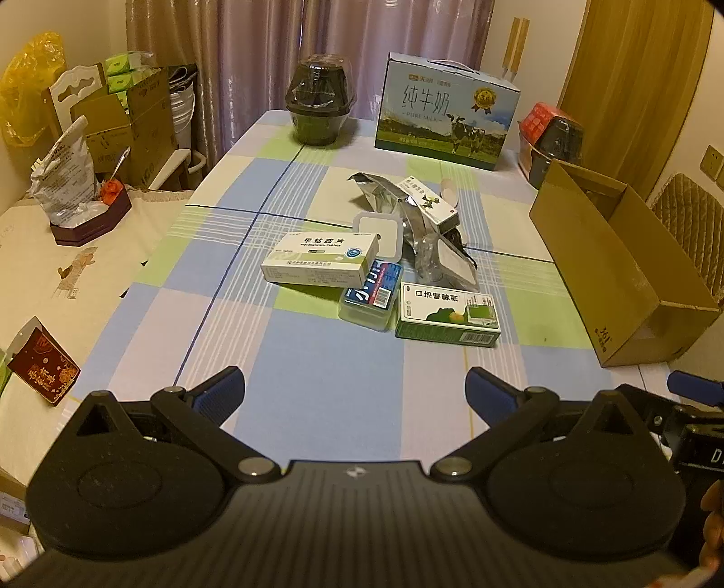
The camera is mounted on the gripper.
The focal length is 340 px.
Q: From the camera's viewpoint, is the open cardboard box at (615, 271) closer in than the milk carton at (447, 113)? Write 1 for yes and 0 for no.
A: 1
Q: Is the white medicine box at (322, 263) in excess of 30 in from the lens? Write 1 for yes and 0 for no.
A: 0
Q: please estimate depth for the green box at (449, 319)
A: 339 mm
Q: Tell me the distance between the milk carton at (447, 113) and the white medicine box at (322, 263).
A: 449 mm
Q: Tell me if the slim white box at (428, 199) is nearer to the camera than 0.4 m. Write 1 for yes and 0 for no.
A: 0
